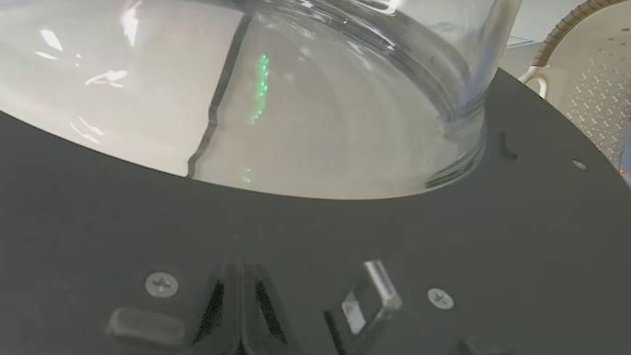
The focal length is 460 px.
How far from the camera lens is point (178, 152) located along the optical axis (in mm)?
138

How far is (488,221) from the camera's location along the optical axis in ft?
0.539

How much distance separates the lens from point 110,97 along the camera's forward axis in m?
0.135

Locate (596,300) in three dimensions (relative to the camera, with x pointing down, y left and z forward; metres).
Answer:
(0.037, -0.083, 0.152)

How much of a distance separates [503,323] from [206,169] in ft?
0.304

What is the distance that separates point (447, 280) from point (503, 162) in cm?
8.0

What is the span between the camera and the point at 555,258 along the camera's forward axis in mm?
162

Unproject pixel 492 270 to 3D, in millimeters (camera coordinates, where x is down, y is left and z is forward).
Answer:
(27, -51, 145)

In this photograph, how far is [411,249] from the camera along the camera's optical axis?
13.9cm

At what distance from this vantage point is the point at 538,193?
0.189 meters

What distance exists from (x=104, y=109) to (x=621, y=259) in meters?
0.178

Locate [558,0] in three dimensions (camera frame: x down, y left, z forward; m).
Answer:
(-0.146, -0.197, 0.428)

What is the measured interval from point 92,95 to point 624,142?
0.449 meters

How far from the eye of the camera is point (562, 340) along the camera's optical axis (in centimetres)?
13.4

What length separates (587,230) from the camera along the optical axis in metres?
0.181

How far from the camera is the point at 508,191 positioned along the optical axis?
18.3 cm

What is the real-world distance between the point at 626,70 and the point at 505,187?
1.184 feet
